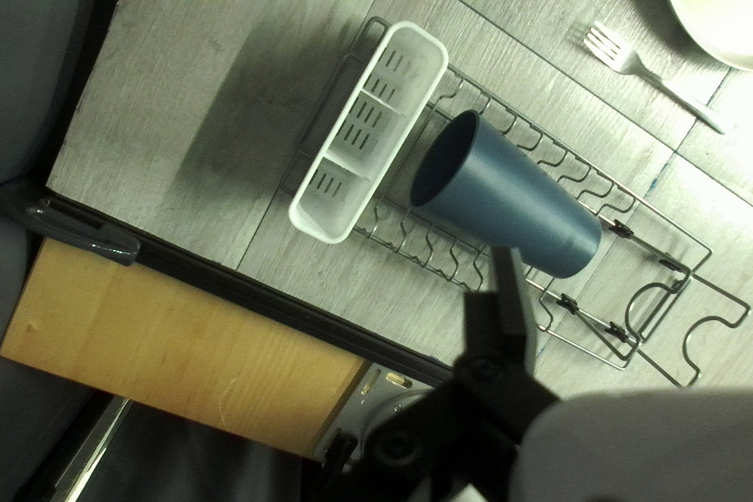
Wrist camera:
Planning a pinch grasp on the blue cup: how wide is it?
7.3cm
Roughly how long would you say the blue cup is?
15.9cm
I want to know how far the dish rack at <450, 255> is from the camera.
51.1cm
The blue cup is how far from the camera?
39.7cm
